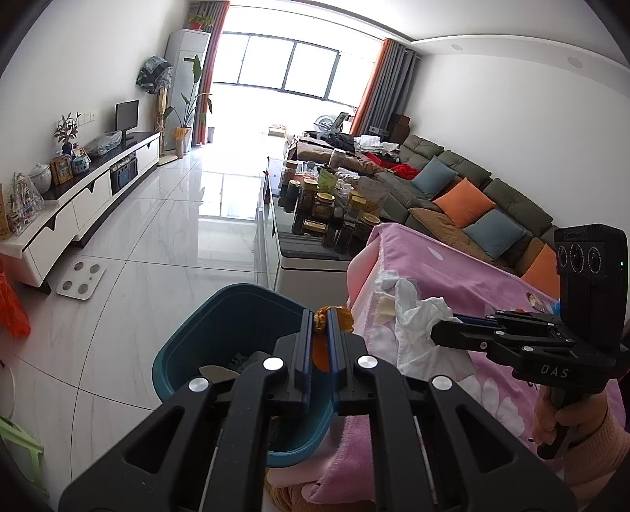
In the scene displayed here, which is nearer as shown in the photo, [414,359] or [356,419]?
[414,359]

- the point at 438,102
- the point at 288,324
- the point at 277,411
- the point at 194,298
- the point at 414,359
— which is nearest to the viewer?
the point at 277,411

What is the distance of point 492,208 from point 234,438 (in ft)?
6.71

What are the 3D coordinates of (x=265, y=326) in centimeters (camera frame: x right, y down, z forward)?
(-7.6, 10.6, 33.8)

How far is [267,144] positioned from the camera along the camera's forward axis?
3734 mm

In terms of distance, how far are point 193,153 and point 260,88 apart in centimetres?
209.2

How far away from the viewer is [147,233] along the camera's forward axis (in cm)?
129.0

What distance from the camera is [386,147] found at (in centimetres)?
277.7

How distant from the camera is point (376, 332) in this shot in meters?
0.24

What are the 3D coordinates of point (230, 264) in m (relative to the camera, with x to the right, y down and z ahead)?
(-0.496, 0.060, 1.317)

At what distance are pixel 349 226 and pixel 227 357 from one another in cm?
83.6

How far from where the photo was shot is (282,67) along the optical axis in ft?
11.53

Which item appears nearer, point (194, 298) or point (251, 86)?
point (194, 298)

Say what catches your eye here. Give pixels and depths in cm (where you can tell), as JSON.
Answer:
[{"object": "orange peel", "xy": [344, 320]}, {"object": "teal bin", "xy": [221, 315], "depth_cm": 29.1}]

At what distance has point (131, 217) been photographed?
1.36 metres

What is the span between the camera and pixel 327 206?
1064 mm

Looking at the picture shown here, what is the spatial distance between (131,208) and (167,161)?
1046 millimetres

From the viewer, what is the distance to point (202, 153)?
9.075ft
